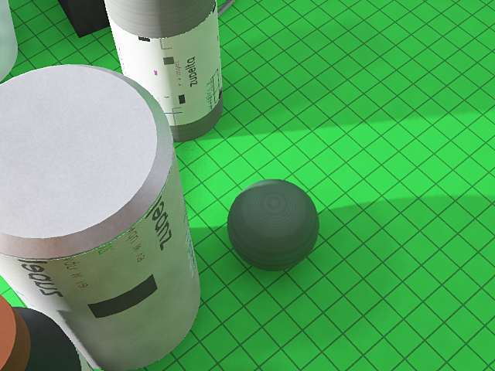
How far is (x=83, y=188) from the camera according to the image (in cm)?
18.3

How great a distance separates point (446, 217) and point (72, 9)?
0.217 meters

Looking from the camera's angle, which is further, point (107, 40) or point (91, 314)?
point (107, 40)

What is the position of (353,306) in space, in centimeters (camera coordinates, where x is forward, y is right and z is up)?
(29.3, 4.6, -5.3)

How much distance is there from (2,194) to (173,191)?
1.88 inches

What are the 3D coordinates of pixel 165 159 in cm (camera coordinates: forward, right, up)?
(19.0, -2.3, 0.7)

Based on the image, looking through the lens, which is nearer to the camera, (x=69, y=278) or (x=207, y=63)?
(x=69, y=278)

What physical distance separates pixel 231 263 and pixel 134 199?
0.128 meters

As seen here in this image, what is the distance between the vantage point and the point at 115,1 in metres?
0.262

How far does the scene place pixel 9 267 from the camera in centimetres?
18.7

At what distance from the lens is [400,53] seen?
364mm

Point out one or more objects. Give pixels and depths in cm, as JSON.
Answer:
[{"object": "can", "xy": [96, 213], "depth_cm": 17.9}]

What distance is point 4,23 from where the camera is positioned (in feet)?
1.102

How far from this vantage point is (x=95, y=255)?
0.182 m

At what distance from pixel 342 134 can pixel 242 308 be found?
0.103 m

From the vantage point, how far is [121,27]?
10.76 inches

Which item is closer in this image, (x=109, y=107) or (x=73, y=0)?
(x=109, y=107)

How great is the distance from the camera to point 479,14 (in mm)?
378
